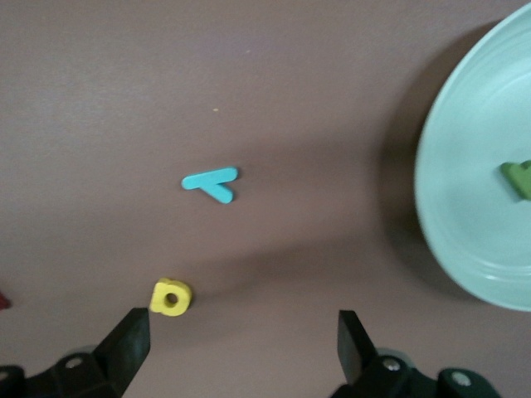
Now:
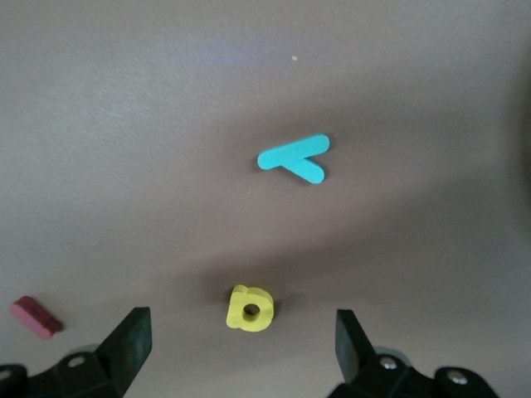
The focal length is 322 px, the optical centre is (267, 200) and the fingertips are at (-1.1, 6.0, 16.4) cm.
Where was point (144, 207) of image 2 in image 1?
[91, 210]
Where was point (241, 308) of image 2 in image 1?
[163, 296]
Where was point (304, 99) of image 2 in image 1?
[220, 140]
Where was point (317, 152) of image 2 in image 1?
[227, 180]
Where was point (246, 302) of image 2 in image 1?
[168, 291]
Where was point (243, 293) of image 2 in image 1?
[166, 284]
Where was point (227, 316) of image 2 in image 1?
[151, 301]
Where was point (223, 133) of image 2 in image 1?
[158, 159]
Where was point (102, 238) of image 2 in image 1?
[54, 232]
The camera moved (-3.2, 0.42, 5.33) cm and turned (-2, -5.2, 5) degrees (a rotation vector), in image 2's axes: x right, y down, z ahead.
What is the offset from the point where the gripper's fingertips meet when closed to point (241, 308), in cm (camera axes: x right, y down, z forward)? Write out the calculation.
In image 1: (163, 296)
Lens distortion: small
Without the rotation = (163, 296) rotated by (2, 5.2, -5) degrees = (203, 289)
Disparity in x = 203 − 241 = -38 px
Pixels from centre = 203 − 267 = -64 px
Depth = (focal length × move right − pixels from centre × move ahead) ÷ disparity = (322 × (-3.2) − (-64) × 5.33) ÷ (-38) = (-1030.4 − (-341.12)) ÷ (-38) = -689.28 ÷ (-38) = 18.1 cm
Right of the camera = (x − centre x) × depth ÷ focal length = (241 − 267) × 18.1 ÷ 322 = -1.5 cm
Down from the camera = (y − centre y) × depth ÷ focal length = (308 − 200) × 18.1 ÷ 322 = 6.1 cm
From the fingertips = (right, down, depth) − fingertips = (-1.5, 6.1, 18.1) − (-1.1, 6.0, 16.4) = (-0.4, 0.1, 1.7) cm
Would closing now pinch that exact spot? no
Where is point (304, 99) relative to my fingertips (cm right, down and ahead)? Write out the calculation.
In image 1: (220, 140)
Lens distortion: small
Without the rotation = (220, 140) rotated by (2, 5.2, -5) degrees = (244, 132)
Disparity in x = 244 − 304 = -60 px
Pixels from centre = 244 − 267 = -23 px
Depth = (focal length × move right − pixels from centre × move ahead) ÷ disparity = (322 × (-3.2) − (-23) × 5.33) ÷ (-60) = (-1030.4 − (-122.59)) ÷ (-60) = -907.81 ÷ (-60) = 15.1 cm
Right of the camera = (x − centre x) × depth ÷ focal length = (304 − 267) × 15.1 ÷ 322 = 1.7 cm
Down from the camera = (y − centre y) × depth ÷ focal length = (99 − 200) × 15.1 ÷ 322 = -4.7 cm
From the fingertips = (right, down, depth) − fingertips = (1.7, -4.7, 15.1) − (-1.1, 6.0, 16.4) = (2.8, -10.7, -1.3) cm
Would closing now pinch that exact spot? no
